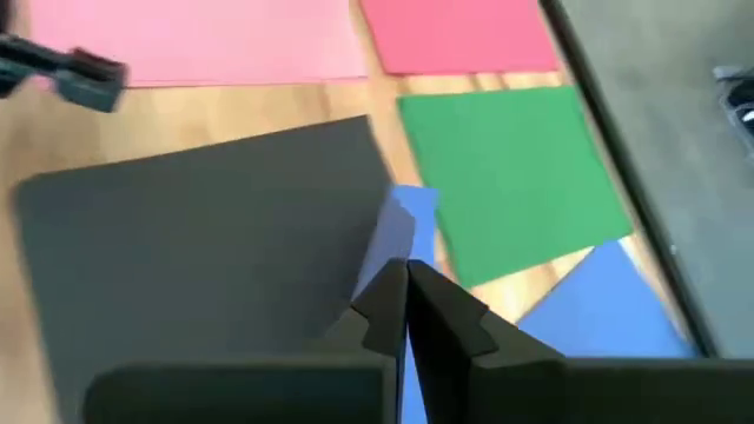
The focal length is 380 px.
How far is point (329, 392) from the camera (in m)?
0.034
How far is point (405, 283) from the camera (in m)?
0.086
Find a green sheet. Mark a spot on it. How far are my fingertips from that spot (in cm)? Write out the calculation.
Where the fingertips would meet: pixel (414, 278), depth ≈ 10.9 cm
Green sheet: pixel (501, 141), depth ≈ 49.0 cm
Ahead = object depth − fingertip depth = 49.0 − 10.9 = 38.1 cm
Right of the fingertips ≈ 14.8 cm
Down from the fingertips ≈ -11.0 cm
Distance = √(ahead² + right² + down²) = √(38.1² + 14.8² + (-11.0)²) = 42.3 cm
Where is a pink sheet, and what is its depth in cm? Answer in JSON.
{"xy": [438, 35], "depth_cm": 51.1}
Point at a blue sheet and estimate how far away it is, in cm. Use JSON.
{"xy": [601, 318], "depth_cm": 45.7}
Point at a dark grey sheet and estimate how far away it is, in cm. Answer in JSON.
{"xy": [194, 246], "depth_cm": 33.0}
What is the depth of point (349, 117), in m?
0.424
